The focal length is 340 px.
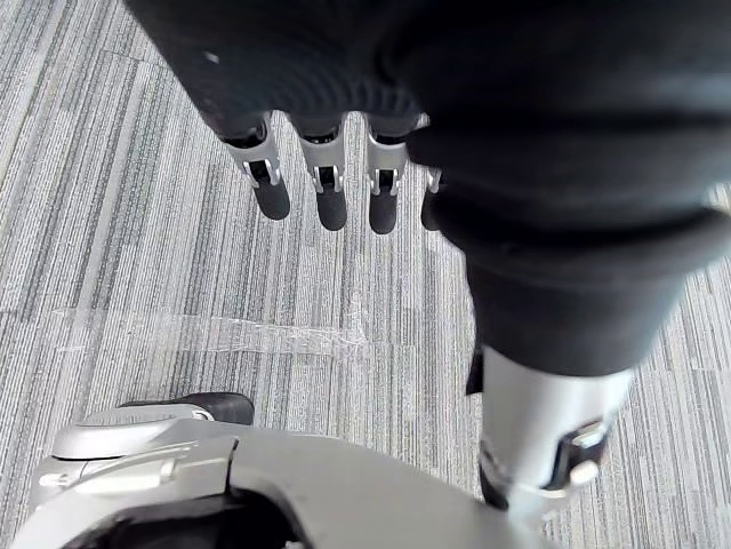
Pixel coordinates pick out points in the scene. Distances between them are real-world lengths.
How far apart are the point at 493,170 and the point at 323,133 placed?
97 millimetres

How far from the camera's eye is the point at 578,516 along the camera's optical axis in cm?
73.3

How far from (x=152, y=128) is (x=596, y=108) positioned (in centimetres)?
69.2

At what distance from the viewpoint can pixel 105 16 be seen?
0.574 metres

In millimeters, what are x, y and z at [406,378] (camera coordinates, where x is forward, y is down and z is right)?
(644, 175, 57)

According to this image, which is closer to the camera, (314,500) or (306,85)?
(306,85)

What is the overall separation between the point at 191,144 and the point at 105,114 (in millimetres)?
124

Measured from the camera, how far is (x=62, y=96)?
0.523 m

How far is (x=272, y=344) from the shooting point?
55.9 centimetres

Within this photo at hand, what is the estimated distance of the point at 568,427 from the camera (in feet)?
0.279

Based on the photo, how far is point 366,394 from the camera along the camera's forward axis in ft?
1.987

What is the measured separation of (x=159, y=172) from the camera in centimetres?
55.1

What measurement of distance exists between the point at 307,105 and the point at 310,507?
4.21 inches

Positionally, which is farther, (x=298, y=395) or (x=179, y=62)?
(x=298, y=395)

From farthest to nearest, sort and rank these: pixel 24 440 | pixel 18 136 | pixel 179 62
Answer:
pixel 18 136 → pixel 24 440 → pixel 179 62

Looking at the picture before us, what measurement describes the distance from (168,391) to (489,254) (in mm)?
565

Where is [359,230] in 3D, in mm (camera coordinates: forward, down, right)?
(670, -104, -31)

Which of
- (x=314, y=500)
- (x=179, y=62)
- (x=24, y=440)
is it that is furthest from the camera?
(x=24, y=440)

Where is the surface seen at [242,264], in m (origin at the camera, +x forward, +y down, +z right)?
(0.567, -0.031, -0.217)

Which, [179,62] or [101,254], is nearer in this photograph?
[179,62]

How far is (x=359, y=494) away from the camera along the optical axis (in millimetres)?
109

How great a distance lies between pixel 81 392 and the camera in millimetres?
462

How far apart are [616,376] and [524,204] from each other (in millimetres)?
32
